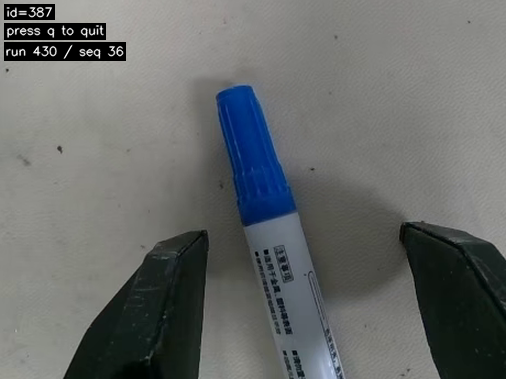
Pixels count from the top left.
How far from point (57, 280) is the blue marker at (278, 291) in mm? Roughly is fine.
63
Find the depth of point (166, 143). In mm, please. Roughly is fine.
121
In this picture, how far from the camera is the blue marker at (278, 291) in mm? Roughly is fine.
101
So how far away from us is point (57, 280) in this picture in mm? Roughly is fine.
120
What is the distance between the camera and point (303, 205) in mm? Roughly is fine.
115
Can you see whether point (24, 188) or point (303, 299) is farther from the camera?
point (24, 188)
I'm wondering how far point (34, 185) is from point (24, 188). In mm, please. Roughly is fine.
3
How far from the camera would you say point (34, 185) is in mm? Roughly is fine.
122
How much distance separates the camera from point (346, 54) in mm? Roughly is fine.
118
